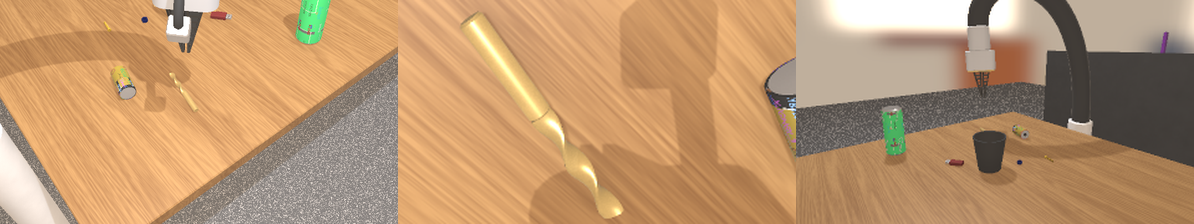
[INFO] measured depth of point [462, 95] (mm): 224
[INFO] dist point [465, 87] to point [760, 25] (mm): 121
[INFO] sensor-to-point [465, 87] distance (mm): 223
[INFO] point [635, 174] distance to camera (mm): 251
